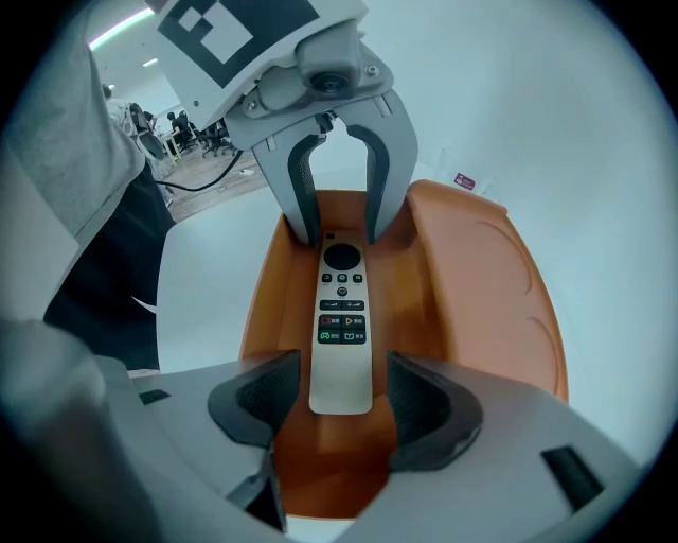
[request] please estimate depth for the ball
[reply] not in view
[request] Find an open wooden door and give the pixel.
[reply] can't see any open wooden door
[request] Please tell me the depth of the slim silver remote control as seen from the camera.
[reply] about 11.4 centimetres
